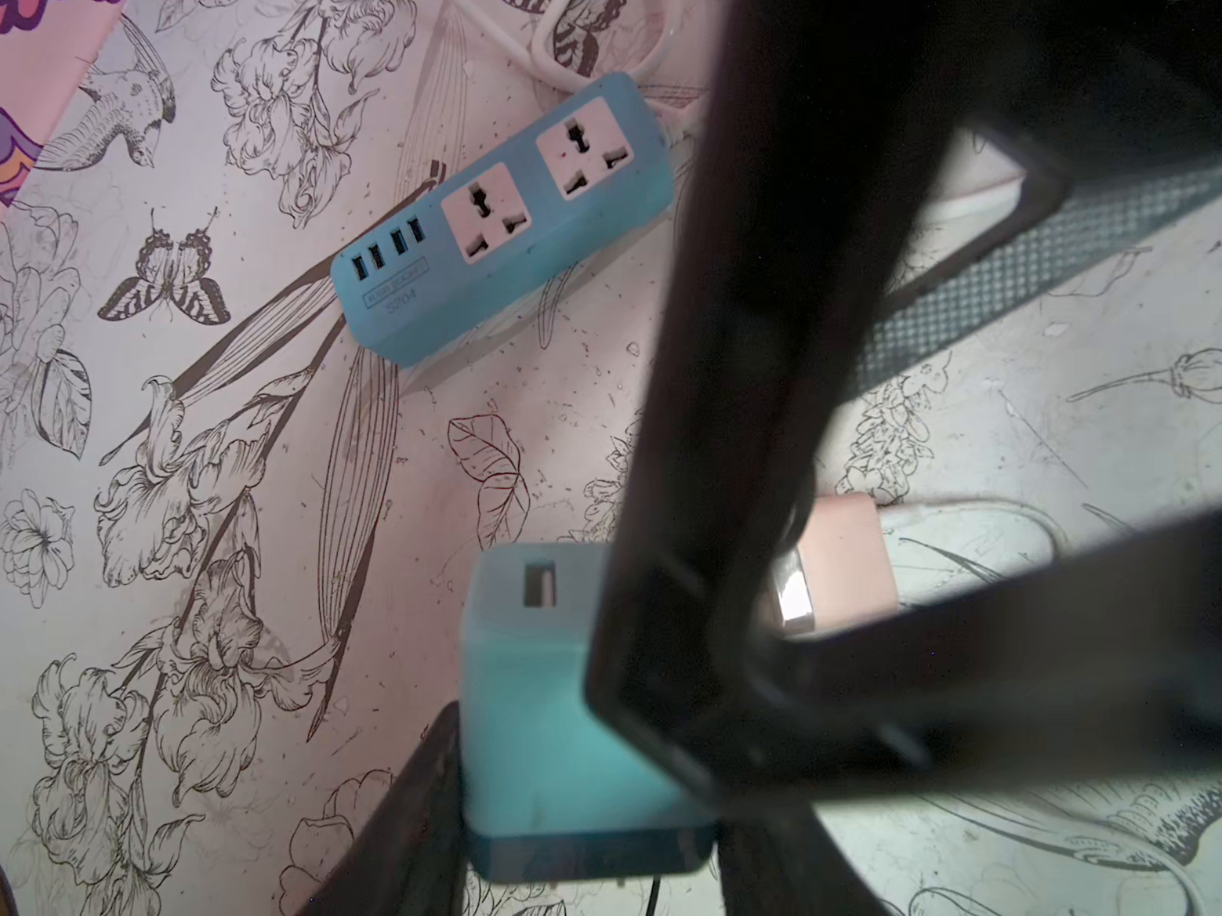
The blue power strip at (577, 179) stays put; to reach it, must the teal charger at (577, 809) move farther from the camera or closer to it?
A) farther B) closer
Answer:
A
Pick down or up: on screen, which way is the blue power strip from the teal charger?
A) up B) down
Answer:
A
